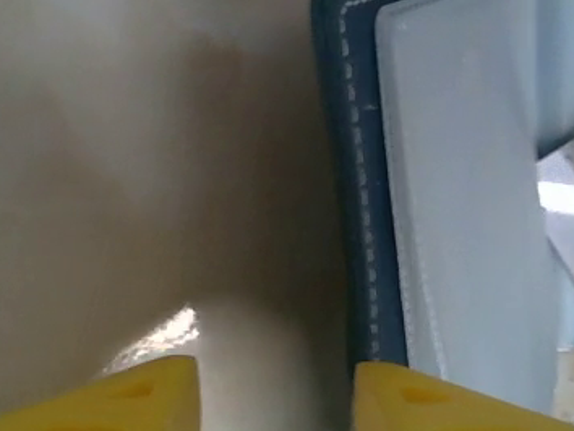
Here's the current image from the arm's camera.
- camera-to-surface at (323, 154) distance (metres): 0.120
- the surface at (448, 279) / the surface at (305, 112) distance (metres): 0.038
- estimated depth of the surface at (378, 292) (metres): 0.095
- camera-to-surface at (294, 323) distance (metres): 0.124
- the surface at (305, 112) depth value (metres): 0.115
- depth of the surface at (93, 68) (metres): 0.091
